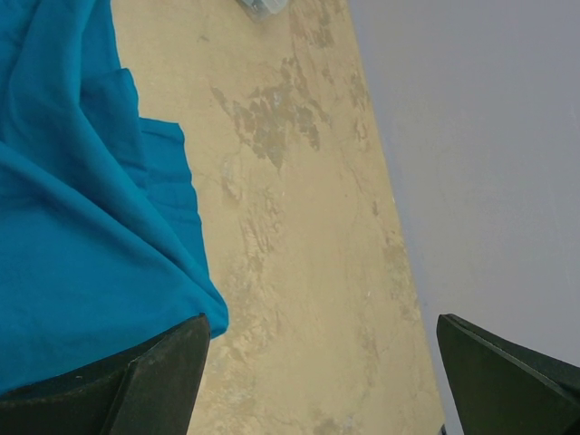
Query: Compute the depth of the spot at pixel 406,352 in camera coordinates. I need it in centimeters.
Result: Around 62.0 cm
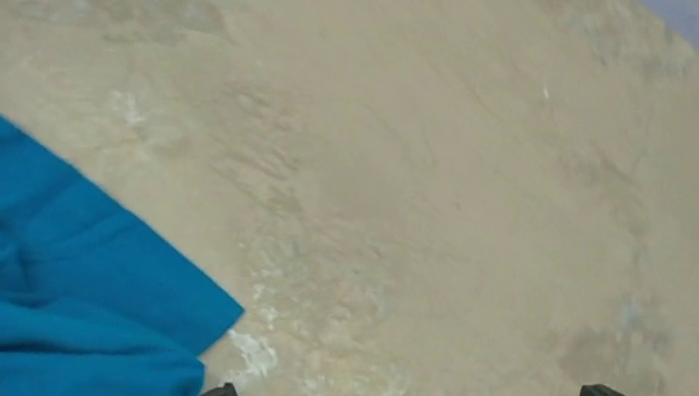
Query: Compute the depth of the spot at pixel 132,125 in camera coordinates. I need it in centimeters.
Result: Around 36.1 cm
